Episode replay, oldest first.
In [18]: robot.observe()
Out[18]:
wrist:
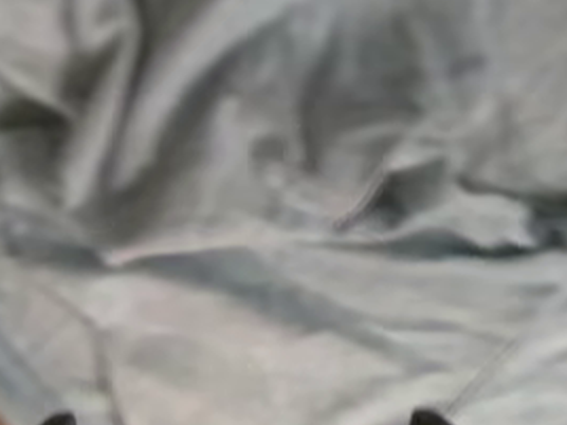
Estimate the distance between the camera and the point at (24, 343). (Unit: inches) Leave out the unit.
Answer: 10.1
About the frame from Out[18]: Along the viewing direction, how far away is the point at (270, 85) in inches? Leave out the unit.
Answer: 8.4
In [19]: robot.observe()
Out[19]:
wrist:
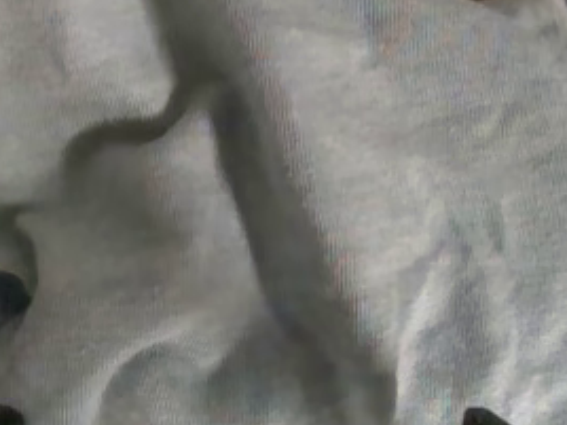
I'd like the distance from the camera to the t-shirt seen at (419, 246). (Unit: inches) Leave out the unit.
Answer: 4.5
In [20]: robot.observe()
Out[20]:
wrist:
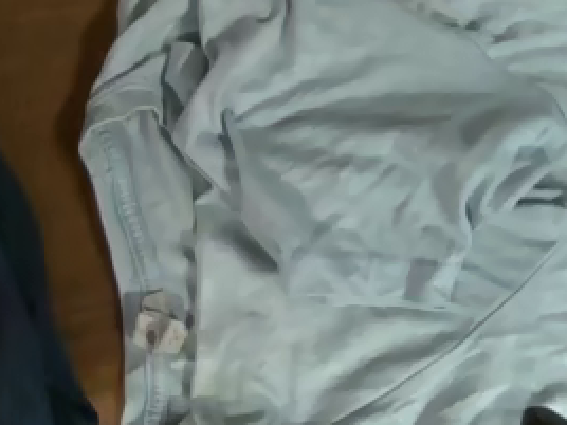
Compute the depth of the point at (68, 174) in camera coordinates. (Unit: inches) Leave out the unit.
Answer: 13.3
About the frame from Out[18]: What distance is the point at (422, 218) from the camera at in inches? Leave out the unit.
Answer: 9.0
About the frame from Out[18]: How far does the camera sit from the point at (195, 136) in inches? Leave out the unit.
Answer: 8.2
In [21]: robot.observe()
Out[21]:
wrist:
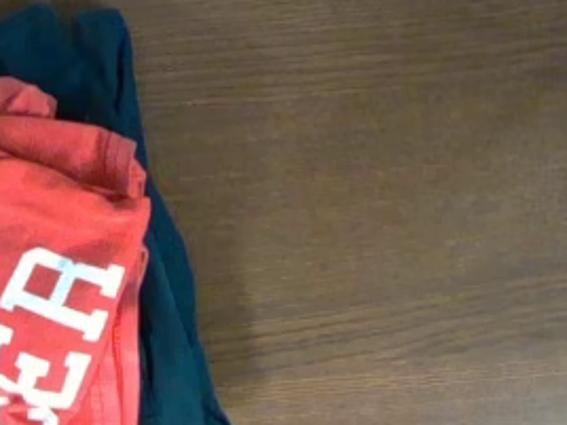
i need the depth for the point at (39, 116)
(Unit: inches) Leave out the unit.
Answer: 14.1
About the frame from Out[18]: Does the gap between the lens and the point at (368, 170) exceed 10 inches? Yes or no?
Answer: No.
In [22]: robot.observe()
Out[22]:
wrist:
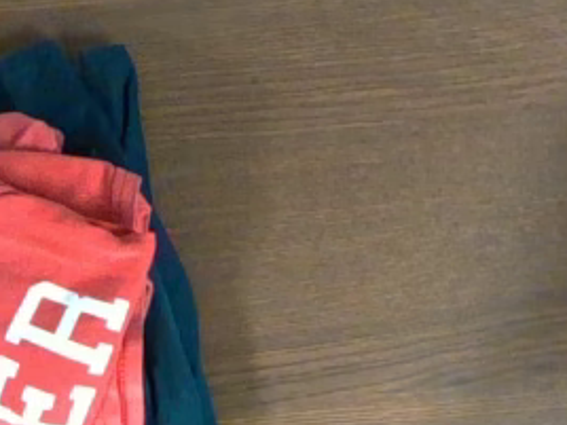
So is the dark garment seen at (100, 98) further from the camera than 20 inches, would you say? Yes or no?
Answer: No.
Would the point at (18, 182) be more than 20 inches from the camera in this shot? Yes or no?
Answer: No.
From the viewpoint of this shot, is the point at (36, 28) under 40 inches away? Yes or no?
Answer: Yes.
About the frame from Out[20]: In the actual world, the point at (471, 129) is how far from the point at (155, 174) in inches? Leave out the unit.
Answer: 5.9
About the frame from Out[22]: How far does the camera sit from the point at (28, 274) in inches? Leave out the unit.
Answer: 12.8
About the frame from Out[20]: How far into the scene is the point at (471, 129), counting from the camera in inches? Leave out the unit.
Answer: 12.7
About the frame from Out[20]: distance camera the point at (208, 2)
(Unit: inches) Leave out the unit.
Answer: 12.7
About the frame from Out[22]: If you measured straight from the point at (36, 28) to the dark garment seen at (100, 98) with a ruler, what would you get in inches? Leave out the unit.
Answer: 3.3
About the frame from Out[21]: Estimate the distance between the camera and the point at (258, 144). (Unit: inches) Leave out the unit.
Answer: 17.3
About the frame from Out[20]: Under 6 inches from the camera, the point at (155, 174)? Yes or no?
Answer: No.
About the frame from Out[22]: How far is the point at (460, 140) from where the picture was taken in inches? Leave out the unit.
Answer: 17.6
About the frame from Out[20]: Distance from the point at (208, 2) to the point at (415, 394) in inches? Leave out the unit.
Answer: 8.3
